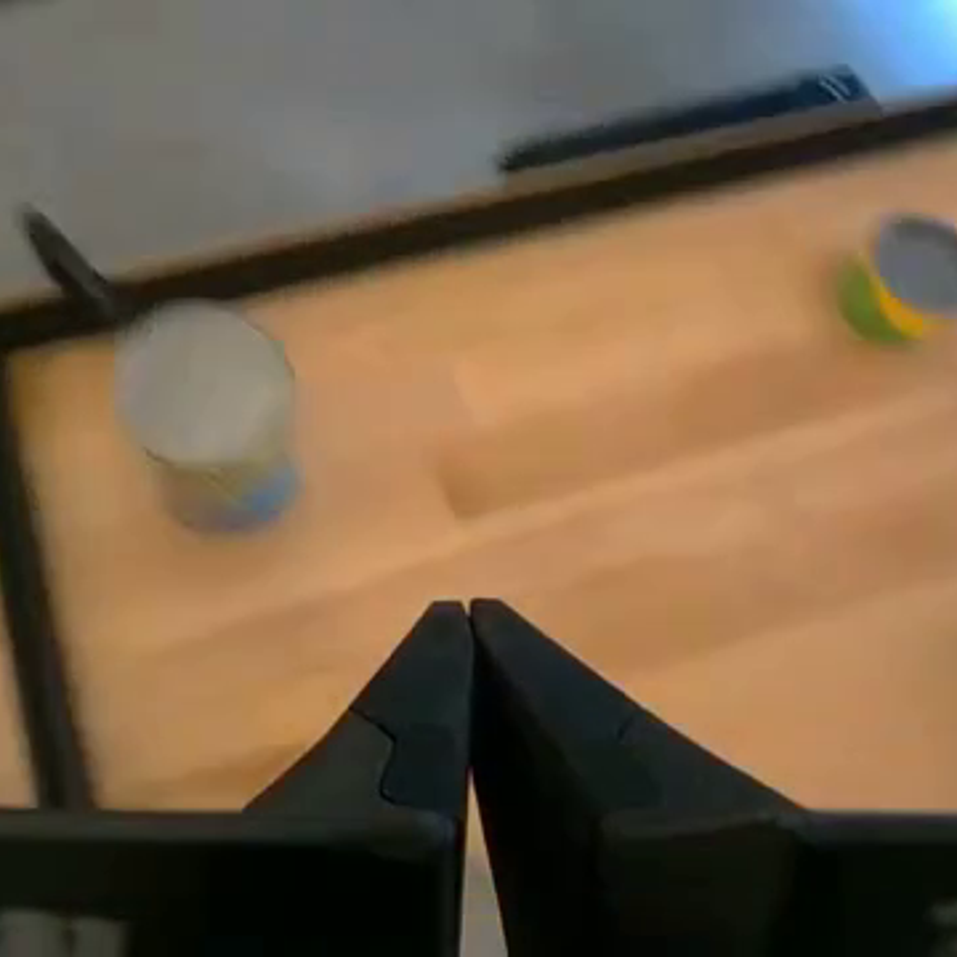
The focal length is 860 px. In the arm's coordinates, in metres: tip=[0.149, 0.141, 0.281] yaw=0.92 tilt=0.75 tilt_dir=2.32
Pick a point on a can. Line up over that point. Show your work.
Can: at (200, 362)
Spot straight below the gripper: (300, 779)
Gap right in the image ≈ -0.050 m
Gap up in the image ≈ 0.147 m
Image right, in the arm's axes = (cos(yaw), sin(yaw)) = (cos(0.92), sin(0.92)) = (0.606, 0.796)
Image up, in the arm's axes = (-sin(yaw), cos(yaw)) = (-0.796, 0.606)
Move = gap right × image right + gap up × image up = -0.050 × (0.606, 0.796) + 0.147 × (-0.796, 0.606) = (-0.147, 0.049) m
Goal = tip + move = (0.149, 0.141) + (-0.147, 0.049) = (0.002, 0.190) m
Distance to move = √((-0.147)² + 0.049²) = 0.155 m
Lined up before moving (within 0.02 m)? 0.155 ≥ 0.02, so no
